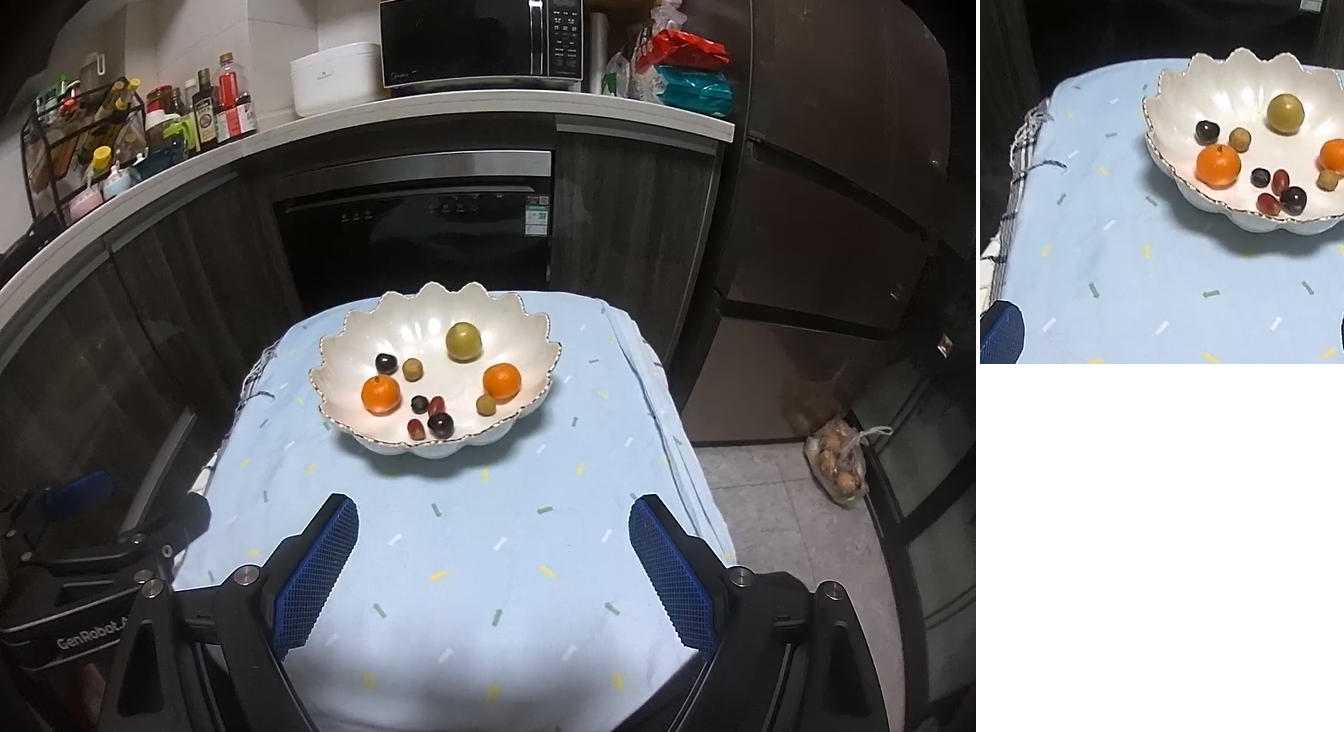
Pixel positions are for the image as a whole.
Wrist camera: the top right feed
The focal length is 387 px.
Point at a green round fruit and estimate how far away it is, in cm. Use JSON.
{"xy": [1285, 113], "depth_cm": 44.2}
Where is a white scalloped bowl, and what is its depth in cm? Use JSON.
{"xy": [1244, 94], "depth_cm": 48.8}
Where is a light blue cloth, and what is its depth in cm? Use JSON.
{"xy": [1188, 333], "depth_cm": 30.2}
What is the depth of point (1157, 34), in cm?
71.3
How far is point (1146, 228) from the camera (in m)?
0.372
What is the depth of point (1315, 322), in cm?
30.9
